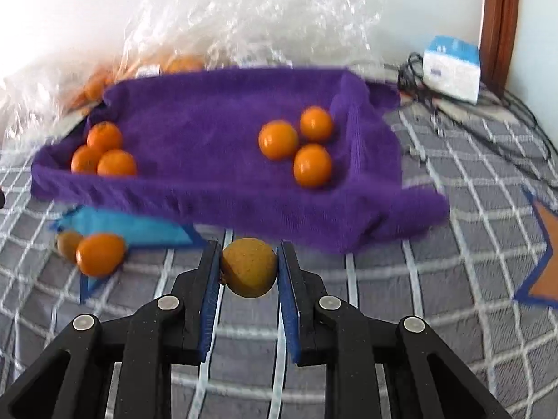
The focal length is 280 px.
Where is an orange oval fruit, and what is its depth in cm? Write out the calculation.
Location: (277, 137)
Edge pixels: (258, 145), (297, 135)
Apparent size = sqrt((297 - 258)**2 + (145 - 135)**2) = 40 px
Real size ~ 3.5 cm
Depth = focal length * real size / apparent size = 280 * 3.5 / 40 = 24.5 cm
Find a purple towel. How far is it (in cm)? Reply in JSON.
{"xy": [189, 128], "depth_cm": 30.5}
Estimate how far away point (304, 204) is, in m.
0.169
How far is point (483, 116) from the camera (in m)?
0.265
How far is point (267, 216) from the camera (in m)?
0.183
